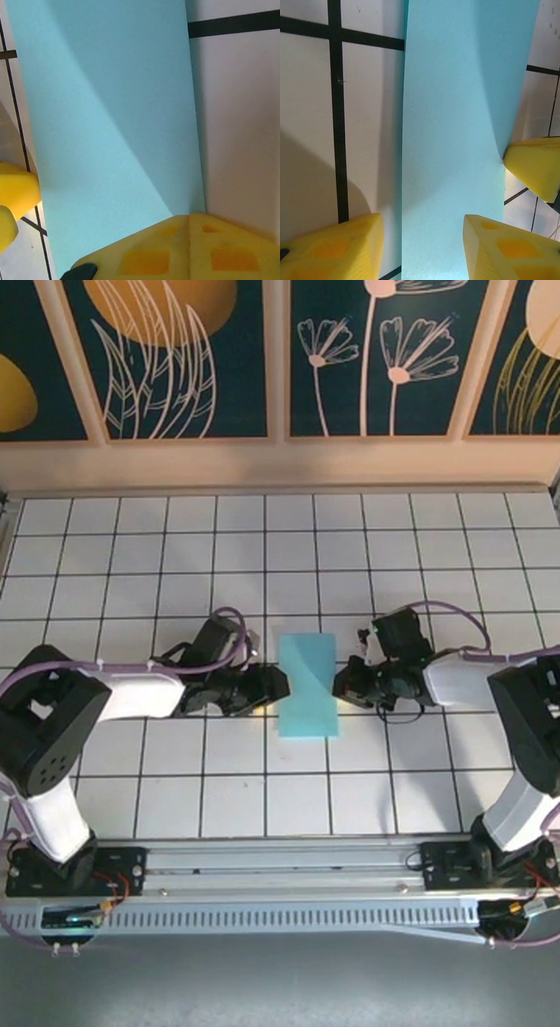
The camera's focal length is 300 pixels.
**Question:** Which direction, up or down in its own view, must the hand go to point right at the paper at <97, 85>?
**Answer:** Up.

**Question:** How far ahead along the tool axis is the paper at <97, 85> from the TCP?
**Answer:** About 1.3 in.

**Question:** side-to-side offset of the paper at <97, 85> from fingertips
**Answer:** 1.3 in left.

